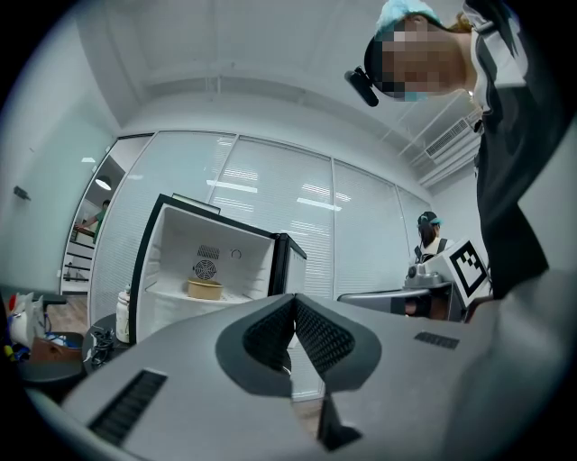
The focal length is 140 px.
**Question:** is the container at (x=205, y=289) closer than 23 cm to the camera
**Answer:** No

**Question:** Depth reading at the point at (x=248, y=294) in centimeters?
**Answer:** It's roughly 52.6 cm from the lens.

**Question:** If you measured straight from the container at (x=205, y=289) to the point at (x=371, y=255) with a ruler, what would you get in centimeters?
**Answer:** Somewhere around 136.2 cm.

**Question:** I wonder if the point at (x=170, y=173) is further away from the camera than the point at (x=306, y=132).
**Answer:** No

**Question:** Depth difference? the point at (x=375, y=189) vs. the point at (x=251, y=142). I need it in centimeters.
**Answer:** 23.7 cm behind.

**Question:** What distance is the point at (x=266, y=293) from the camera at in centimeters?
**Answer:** It's about 44.6 cm away.

